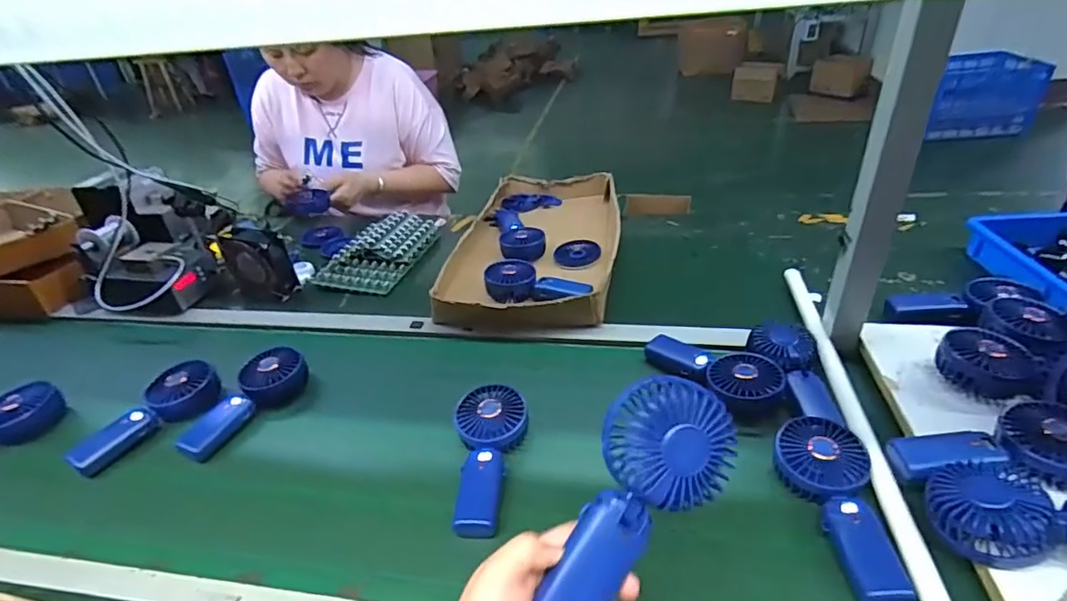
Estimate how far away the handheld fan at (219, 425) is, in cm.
70.8
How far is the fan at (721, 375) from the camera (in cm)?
68.8
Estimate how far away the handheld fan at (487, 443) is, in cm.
60.4
